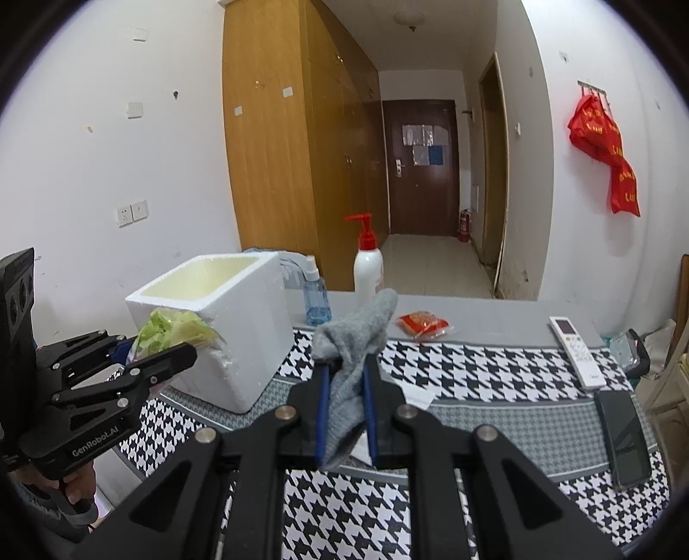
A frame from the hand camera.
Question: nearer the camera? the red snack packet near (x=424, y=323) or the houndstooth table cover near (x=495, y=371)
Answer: The houndstooth table cover

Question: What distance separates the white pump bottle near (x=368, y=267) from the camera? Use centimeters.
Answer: 36.5 cm

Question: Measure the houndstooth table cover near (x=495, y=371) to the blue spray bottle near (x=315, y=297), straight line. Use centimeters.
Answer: 30.9 cm

